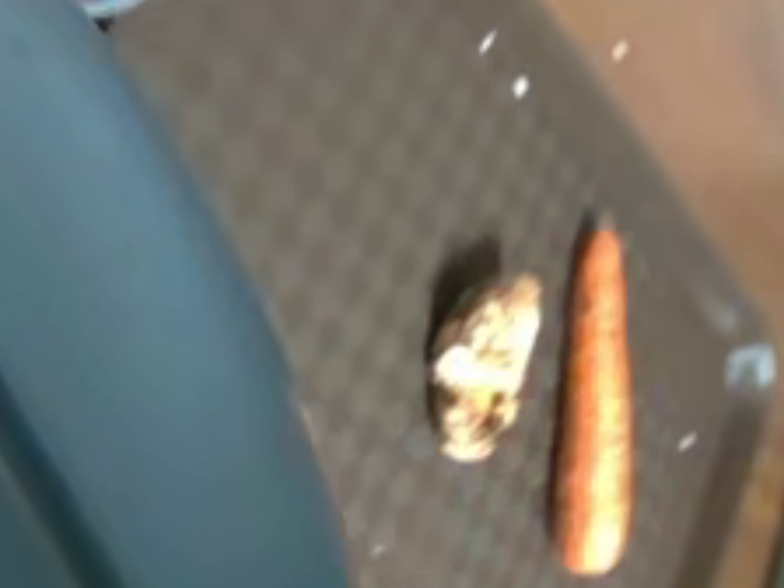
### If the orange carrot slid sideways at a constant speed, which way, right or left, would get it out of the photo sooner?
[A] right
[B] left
[A] right

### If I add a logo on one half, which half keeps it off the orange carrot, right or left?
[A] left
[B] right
[A] left

